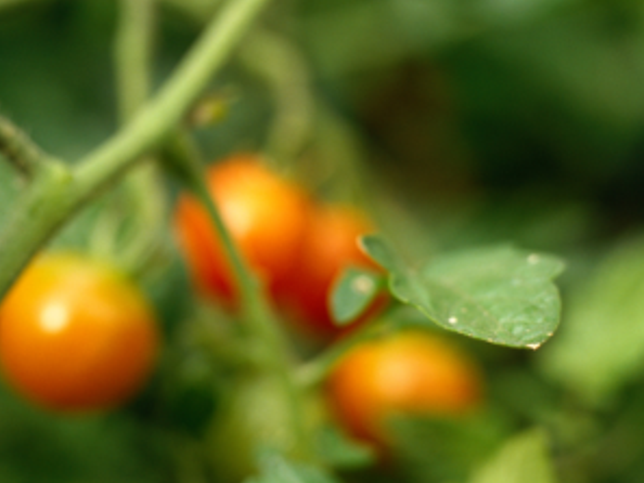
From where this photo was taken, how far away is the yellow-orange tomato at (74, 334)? Approximately 25.1 cm.
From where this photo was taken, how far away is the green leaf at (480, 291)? Approximately 20.9 cm.
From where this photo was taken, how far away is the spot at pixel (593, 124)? Approximately 36.8 cm.
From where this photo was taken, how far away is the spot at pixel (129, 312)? Approximately 25.9 cm.
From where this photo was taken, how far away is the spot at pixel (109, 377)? Approximately 25.6 cm.
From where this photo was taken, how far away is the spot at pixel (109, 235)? Approximately 27.0 cm.
